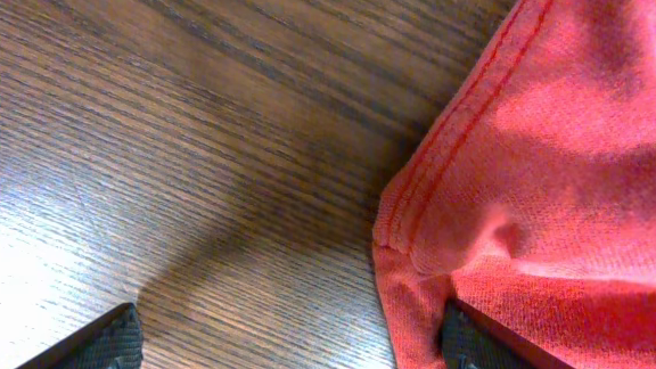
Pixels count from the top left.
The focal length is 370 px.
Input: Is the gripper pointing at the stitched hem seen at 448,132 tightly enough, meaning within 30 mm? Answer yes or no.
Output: No.
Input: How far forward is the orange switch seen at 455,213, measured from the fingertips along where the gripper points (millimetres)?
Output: Orange switch not found.
